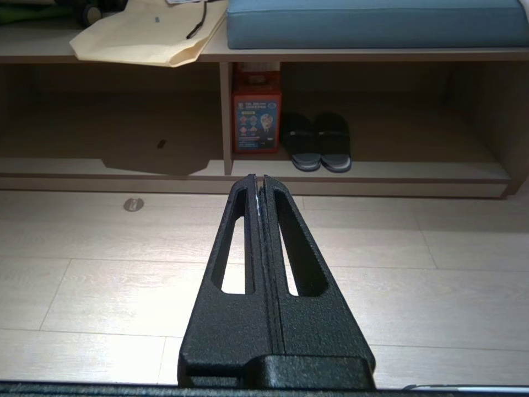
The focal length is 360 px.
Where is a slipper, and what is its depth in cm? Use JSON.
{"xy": [329, 123], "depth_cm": 114.7}
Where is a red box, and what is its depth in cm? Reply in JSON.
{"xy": [256, 94], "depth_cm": 97.5}
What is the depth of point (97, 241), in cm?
95.8
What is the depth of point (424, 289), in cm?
83.5
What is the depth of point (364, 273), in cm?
87.0
